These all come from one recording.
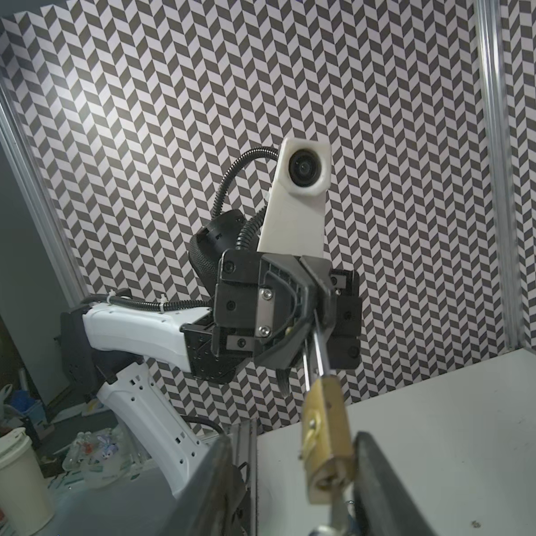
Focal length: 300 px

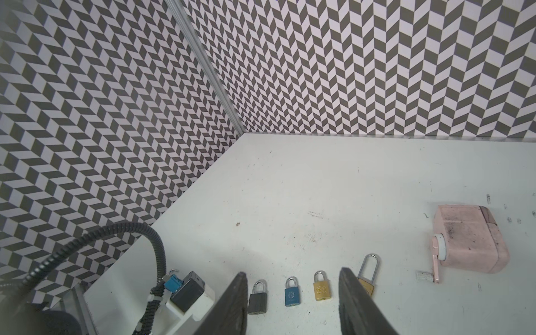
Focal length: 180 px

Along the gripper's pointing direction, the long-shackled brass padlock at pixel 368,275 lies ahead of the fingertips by 0.143 meters.
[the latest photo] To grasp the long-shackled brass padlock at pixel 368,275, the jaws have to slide right.
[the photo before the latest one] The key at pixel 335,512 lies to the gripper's right.
